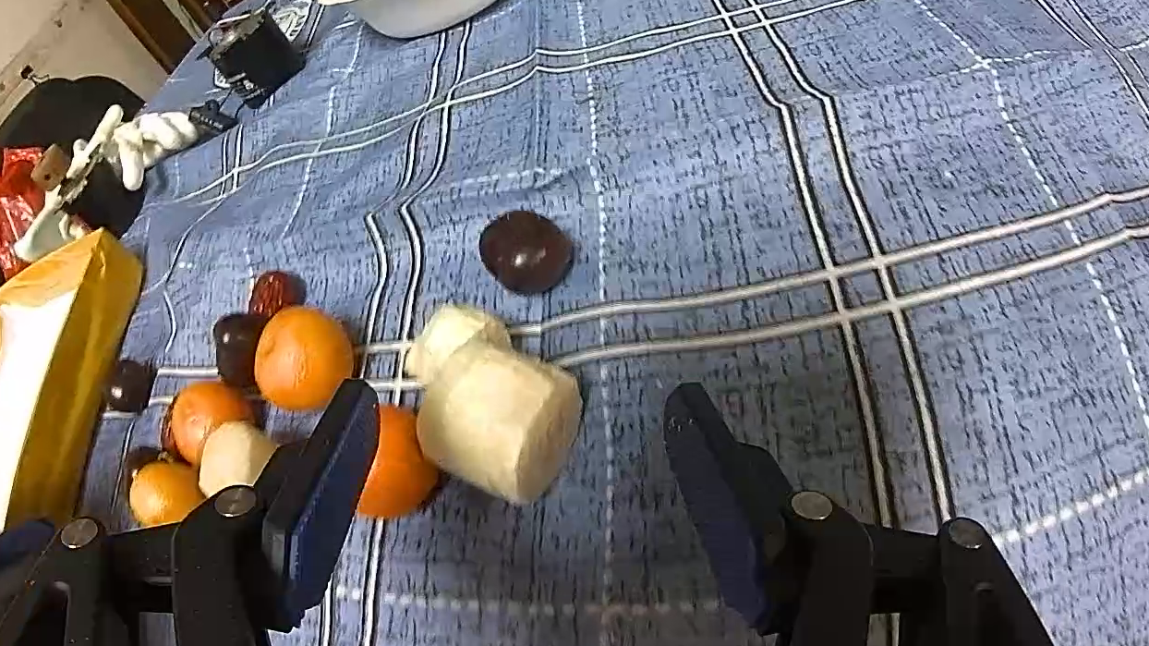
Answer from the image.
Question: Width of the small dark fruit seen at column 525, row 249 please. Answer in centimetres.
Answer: 2.8 cm or so.

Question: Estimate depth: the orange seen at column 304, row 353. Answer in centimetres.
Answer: Roughly 17.2 cm from the viewpoint.

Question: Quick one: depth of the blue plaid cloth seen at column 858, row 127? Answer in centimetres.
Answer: About 16.4 cm.

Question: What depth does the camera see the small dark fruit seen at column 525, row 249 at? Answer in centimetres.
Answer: About 17.4 cm from the camera.

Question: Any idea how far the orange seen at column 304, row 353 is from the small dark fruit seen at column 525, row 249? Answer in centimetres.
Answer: Roughly 7.9 cm in a straight line.

